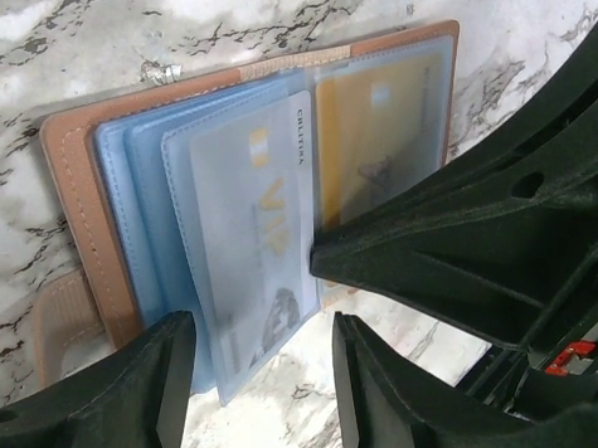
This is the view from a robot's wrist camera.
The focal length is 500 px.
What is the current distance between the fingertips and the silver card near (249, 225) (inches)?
1.2

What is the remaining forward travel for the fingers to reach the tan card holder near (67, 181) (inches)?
0.5

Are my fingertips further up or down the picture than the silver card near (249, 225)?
down

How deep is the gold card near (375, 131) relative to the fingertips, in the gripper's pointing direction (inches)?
2.8

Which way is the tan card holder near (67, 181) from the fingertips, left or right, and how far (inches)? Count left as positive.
1.8

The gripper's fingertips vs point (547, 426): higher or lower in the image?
higher

